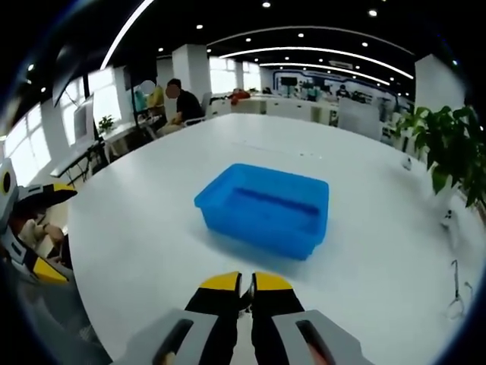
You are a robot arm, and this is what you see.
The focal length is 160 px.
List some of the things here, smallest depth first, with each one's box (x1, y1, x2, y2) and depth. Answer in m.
- blue plastic bin: [194, 163, 329, 260]; 0.254 m
- office chair: [183, 92, 212, 127]; 1.801 m
- computer monitor: [312, 77, 327, 90]; 3.888 m
- computer monitor: [280, 77, 298, 86]; 4.302 m

